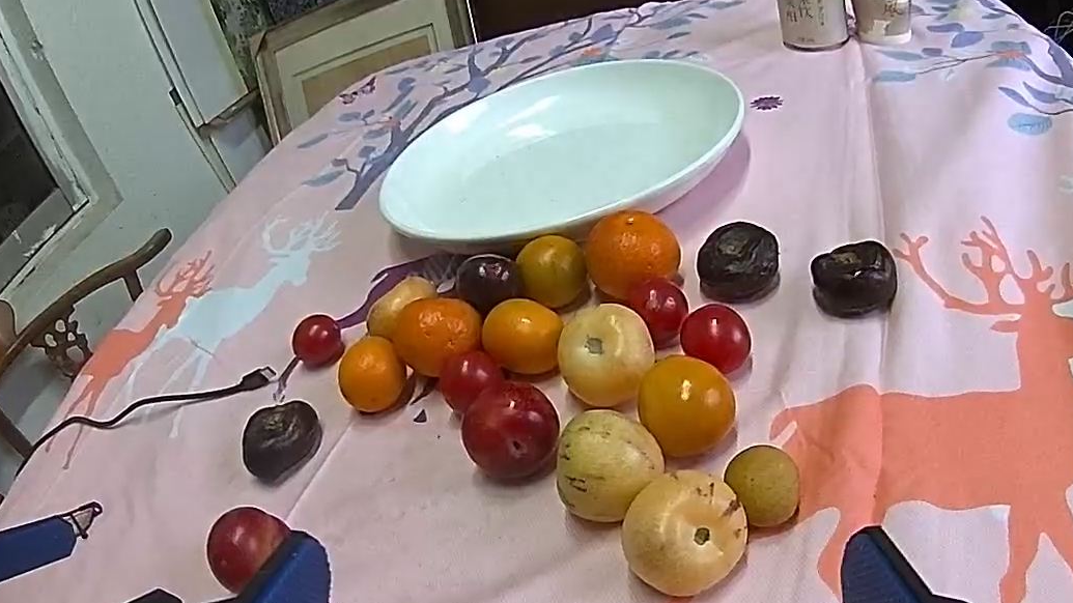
Prompt: Grasp planning: width of the yellow fruit?
Response: 42 mm.

Prompt: So how far away from us is the yellow fruit in this picture?
Response: 193 mm.

